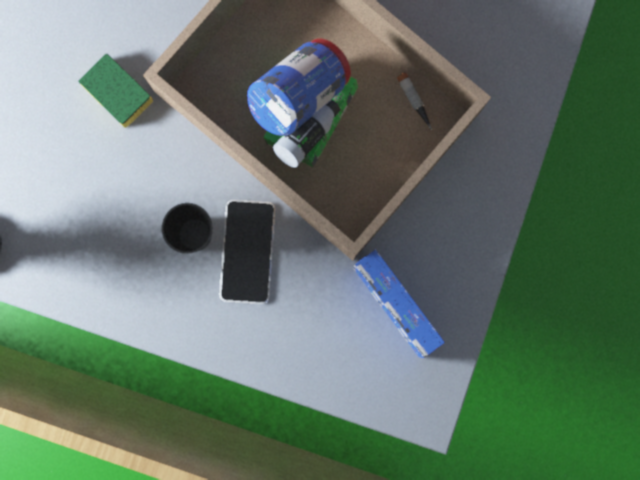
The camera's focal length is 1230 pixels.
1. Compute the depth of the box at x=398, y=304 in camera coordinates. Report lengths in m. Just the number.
1.76
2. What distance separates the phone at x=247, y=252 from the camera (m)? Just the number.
1.85
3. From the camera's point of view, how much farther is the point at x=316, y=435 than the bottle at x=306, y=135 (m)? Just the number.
0.77
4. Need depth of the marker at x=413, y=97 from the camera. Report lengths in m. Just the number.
1.86
